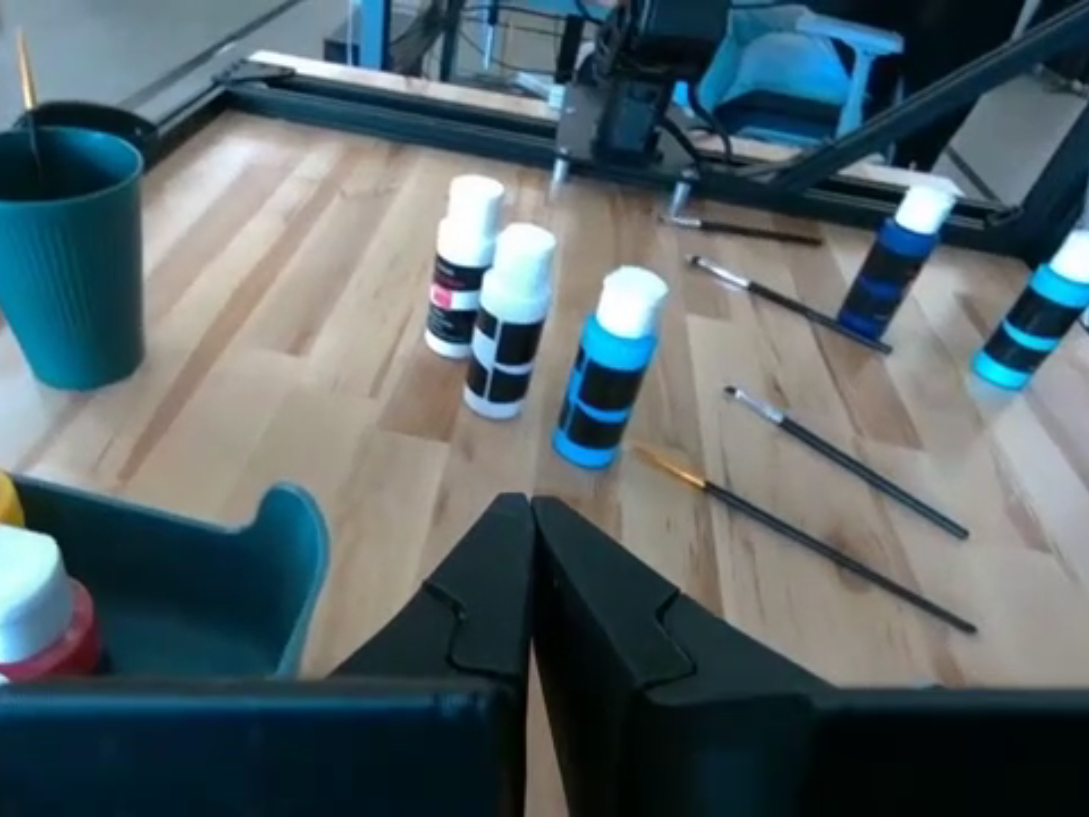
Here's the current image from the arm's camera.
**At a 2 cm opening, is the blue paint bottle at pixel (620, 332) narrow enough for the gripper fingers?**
no

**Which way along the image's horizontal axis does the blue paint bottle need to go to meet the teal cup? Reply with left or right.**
left

